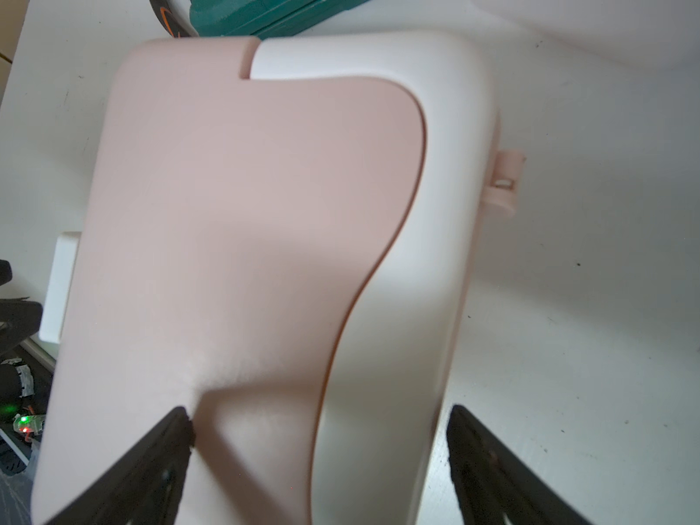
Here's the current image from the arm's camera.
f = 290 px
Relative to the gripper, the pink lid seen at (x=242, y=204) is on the left.
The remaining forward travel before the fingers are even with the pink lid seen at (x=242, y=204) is 1 inch.
